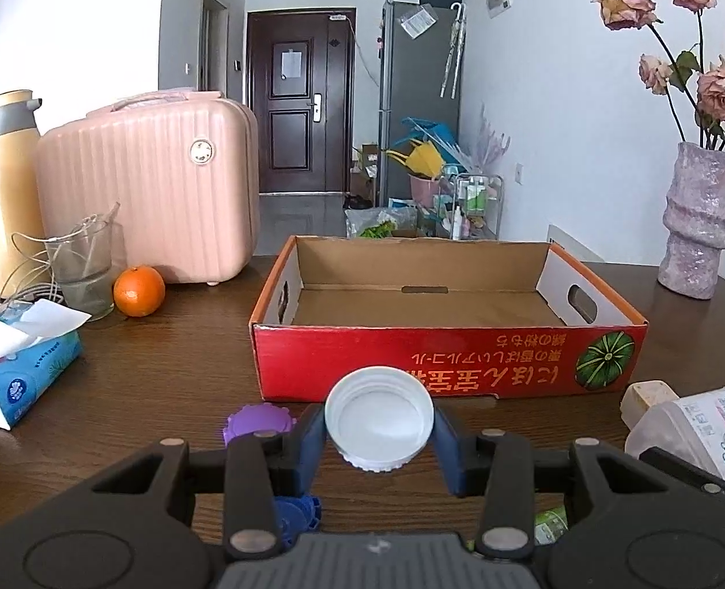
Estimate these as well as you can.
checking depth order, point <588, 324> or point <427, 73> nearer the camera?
point <588, 324>
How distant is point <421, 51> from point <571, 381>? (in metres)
2.95
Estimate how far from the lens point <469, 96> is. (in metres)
2.60
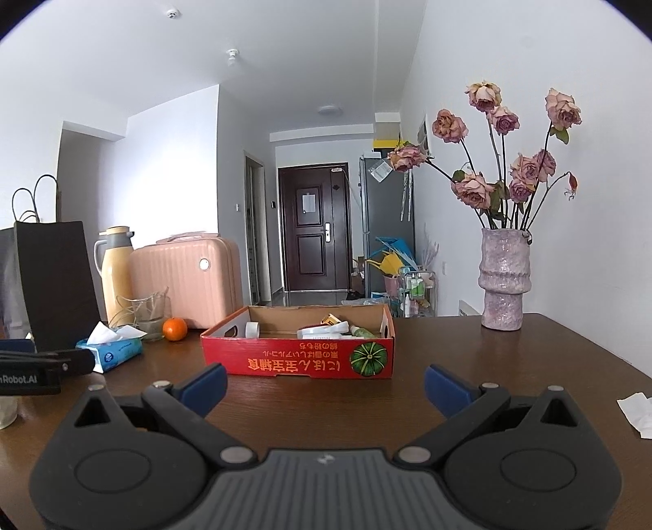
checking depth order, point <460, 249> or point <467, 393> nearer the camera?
point <467, 393>
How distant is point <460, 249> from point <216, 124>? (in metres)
2.65
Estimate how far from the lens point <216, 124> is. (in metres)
2.65
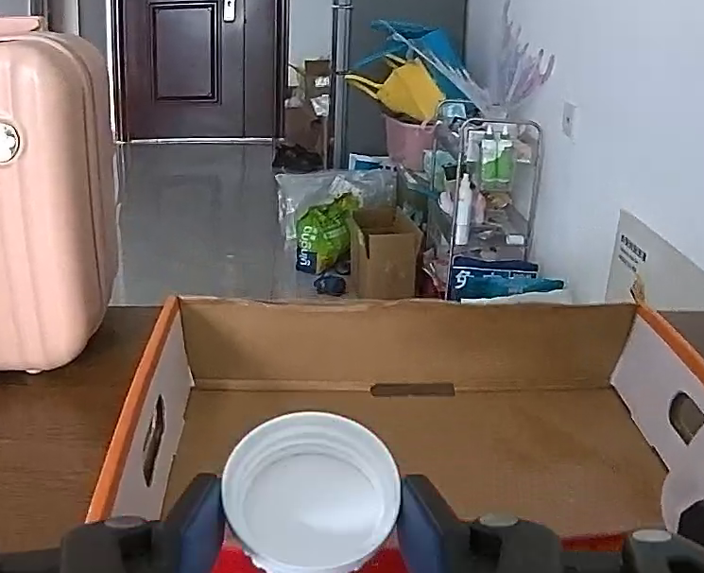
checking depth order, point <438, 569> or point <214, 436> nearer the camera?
point <438, 569>
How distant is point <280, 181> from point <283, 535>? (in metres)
2.79
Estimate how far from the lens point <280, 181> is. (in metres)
2.87
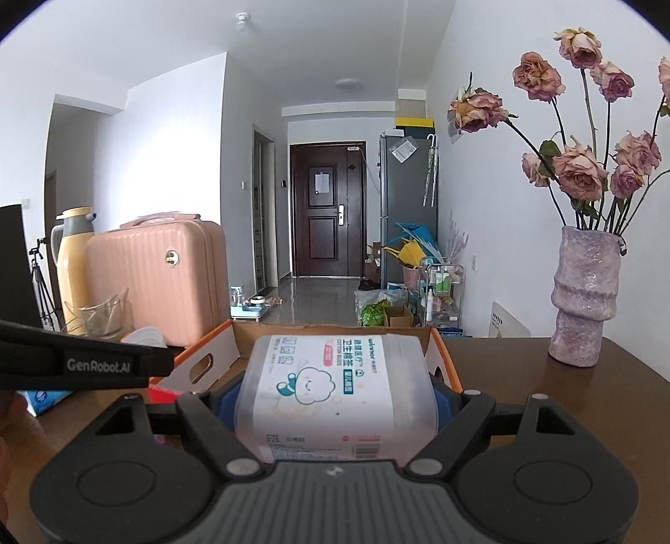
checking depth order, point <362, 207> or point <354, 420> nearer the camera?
point <354, 420>
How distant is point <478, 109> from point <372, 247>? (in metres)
4.06
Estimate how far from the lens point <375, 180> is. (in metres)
4.45
